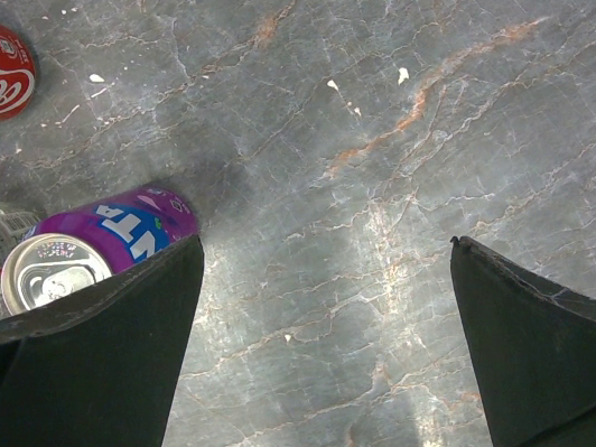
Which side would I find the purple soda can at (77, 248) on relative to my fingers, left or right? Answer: left
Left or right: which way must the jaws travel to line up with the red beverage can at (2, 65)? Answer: left
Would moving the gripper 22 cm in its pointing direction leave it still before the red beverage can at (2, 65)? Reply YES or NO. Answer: NO
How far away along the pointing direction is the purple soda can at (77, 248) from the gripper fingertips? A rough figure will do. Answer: 3 cm
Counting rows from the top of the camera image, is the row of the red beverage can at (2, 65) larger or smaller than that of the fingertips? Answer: smaller
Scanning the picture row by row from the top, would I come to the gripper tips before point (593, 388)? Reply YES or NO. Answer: YES
